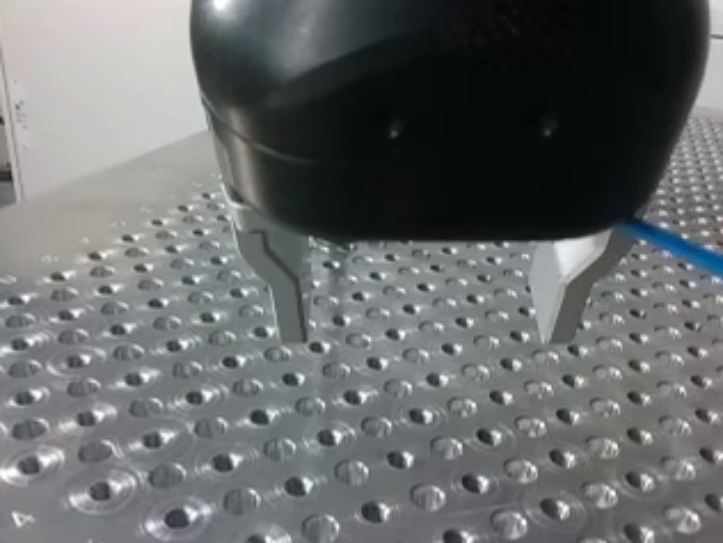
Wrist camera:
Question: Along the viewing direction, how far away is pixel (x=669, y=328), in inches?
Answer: 10.2 inches

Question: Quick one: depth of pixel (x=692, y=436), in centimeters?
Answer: 20.0 centimeters

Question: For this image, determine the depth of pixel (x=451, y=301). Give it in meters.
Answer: 0.263 meters

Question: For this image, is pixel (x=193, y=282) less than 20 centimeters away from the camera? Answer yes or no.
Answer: no

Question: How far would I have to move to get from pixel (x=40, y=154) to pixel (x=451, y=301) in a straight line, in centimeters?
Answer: 154.1 centimeters

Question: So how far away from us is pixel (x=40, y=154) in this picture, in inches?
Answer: 62.2 inches

